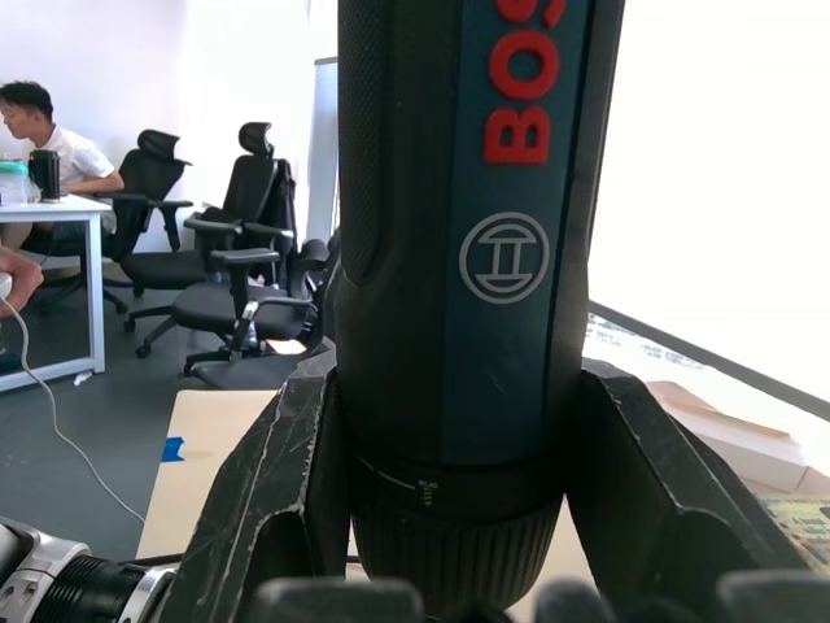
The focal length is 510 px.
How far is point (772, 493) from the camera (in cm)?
55.2
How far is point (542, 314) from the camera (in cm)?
6.7
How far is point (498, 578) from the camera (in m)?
0.083
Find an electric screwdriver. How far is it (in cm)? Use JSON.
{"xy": [468, 120], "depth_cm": 5.8}
